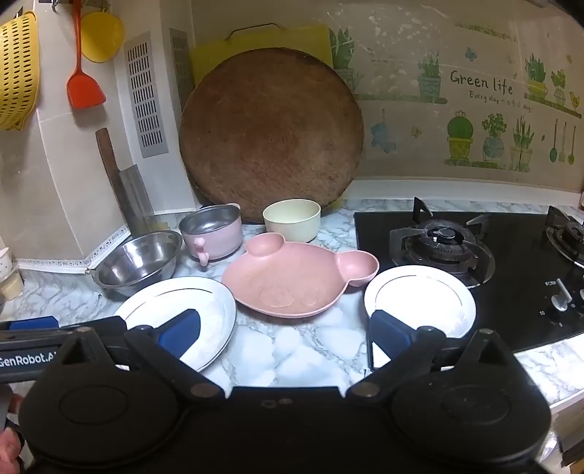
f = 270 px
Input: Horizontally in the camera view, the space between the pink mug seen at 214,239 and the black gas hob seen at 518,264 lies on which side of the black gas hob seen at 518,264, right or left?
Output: left
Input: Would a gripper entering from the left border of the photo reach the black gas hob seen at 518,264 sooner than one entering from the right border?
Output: no
